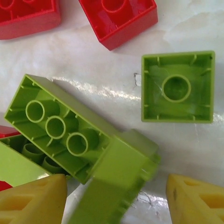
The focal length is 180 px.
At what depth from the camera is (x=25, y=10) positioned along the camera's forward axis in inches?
4.19

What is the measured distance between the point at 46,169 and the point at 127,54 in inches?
3.25

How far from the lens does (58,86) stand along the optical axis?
12.2 centimetres

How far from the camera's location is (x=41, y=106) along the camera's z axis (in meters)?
0.115

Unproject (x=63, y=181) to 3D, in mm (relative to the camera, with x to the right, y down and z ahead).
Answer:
(-23, 33, 88)

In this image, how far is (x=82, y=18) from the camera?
0.118 m

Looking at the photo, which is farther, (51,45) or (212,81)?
(51,45)

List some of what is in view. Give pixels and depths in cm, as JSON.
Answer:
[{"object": "long lime brick", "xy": [55, 126], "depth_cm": 10.9}, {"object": "blurred tilted lime brick", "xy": [120, 170], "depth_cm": 8.5}, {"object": "square lime brick", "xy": [177, 86], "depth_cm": 9.5}]

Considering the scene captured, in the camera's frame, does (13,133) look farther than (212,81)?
Yes

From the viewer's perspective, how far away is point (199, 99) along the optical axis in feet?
0.312

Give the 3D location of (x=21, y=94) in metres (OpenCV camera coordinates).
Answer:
(-0.055, -0.010, 0.113)

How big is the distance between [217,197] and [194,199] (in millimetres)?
12

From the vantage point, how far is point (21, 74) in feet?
0.439

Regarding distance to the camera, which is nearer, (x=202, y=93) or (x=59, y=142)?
(x=202, y=93)

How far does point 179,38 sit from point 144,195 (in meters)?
0.095

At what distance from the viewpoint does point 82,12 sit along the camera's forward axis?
0.118 m

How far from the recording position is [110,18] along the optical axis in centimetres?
9.4

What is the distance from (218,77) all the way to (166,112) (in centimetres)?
3.3
